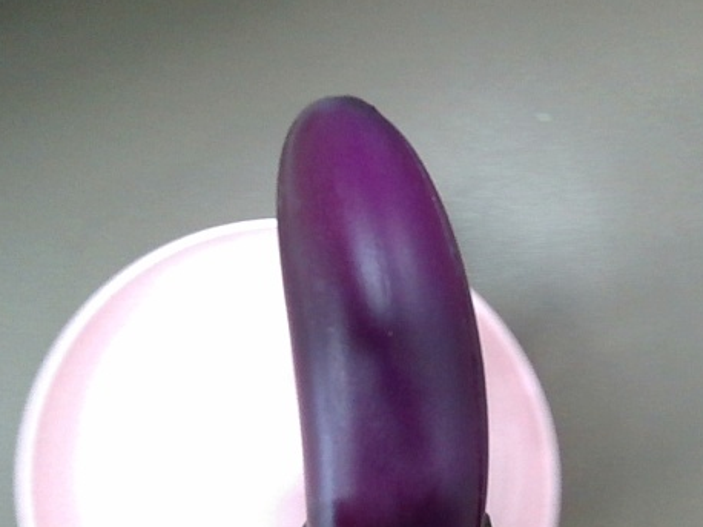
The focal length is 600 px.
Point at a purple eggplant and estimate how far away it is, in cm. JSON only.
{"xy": [384, 328], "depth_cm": 10.2}
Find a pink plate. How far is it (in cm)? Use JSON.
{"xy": [161, 473], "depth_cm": 23.3}
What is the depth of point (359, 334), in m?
0.103
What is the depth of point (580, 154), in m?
0.239
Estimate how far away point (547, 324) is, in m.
0.243
